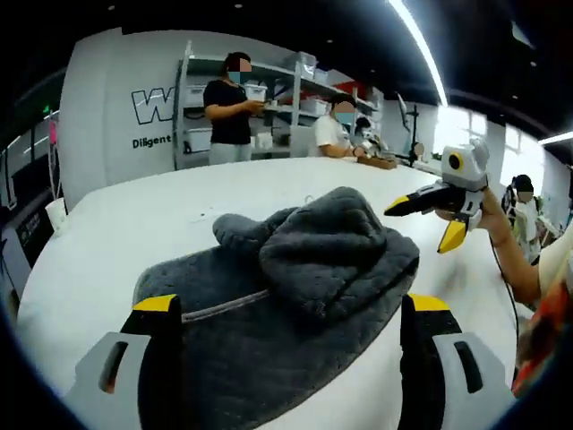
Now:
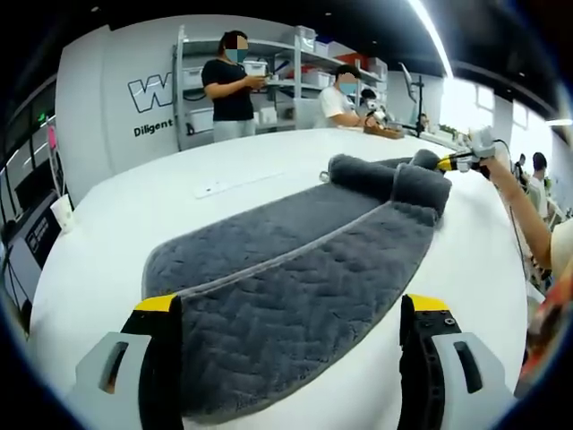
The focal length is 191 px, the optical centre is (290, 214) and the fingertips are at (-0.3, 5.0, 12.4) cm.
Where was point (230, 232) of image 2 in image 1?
[221, 260]
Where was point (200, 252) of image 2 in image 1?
[191, 278]
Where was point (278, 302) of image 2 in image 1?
[267, 332]
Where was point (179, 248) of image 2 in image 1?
[170, 272]
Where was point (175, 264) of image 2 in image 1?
[167, 288]
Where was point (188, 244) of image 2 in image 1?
[179, 268]
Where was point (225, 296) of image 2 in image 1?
[214, 325]
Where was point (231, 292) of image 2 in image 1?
[220, 321]
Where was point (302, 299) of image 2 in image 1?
[289, 330]
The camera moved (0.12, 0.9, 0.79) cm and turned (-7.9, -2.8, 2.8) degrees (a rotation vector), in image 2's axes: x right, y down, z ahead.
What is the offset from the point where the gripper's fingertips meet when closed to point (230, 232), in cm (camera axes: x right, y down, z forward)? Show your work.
Match in image 1: (221, 260)
Lens distortion: small
With the camera's turn undone = (221, 260) rotated by (7.9, 2.8, -2.8) degrees = (234, 235)
Parallax in x = 234 - 230 = 4 px, too small to triangulate
Estimated depth ≈ 23.8 cm
Right of the camera ≈ -7.8 cm
Down from the camera ≈ 2.3 cm
Offset = (right, down, depth) - fingertips = (-7.8, 2.3, 23.8) - (-0.3, 5.0, 12.4) = (-7.5, -2.7, 11.4) cm
Between the fingers? no
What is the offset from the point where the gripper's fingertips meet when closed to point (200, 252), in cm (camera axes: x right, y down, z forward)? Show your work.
Match in image 1: (191, 278)
Lens distortion: too large to triangulate
Estimated depth ≈ 20.2 cm
Right of the camera ≈ -10.5 cm
Down from the camera ≈ 4.4 cm
Offset = (right, down, depth) - fingertips = (-10.5, 4.4, 20.2) - (-0.3, 5.0, 12.4) = (-10.2, -0.6, 7.8) cm
Between the fingers? no
